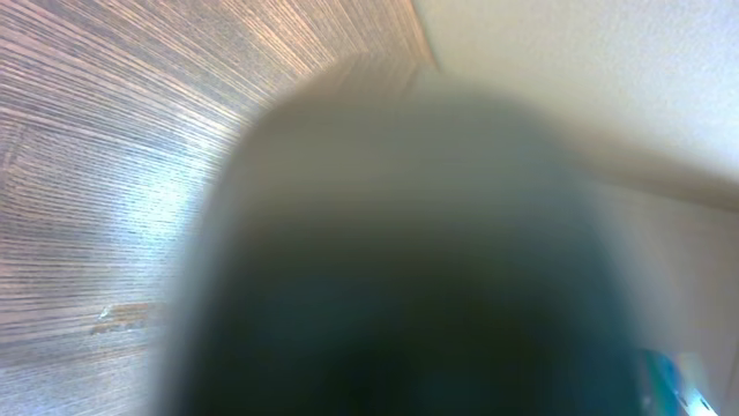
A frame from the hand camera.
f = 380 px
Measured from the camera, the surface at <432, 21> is 0.491 m away.
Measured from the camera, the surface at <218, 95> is 0.246 m away.
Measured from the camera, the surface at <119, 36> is 0.184 m away.
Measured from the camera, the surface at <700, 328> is 0.761 m away.
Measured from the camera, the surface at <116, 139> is 0.196 m away.
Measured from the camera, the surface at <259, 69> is 0.270 m away.
